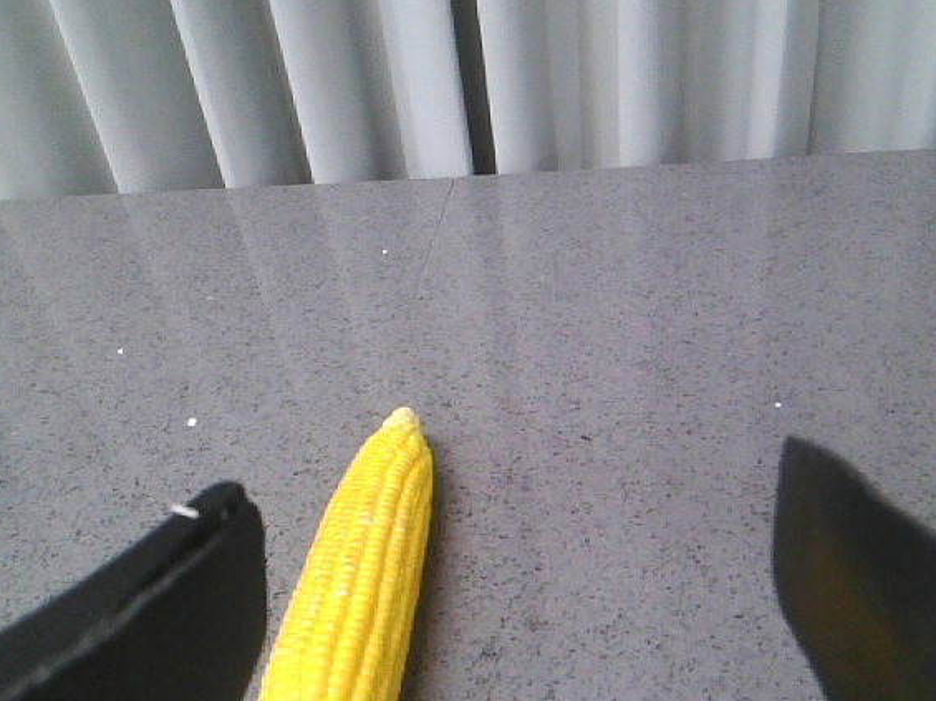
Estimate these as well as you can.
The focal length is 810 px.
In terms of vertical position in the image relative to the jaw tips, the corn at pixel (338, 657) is further down.
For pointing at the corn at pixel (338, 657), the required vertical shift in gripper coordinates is down.
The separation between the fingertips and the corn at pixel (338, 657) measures 202 millimeters.
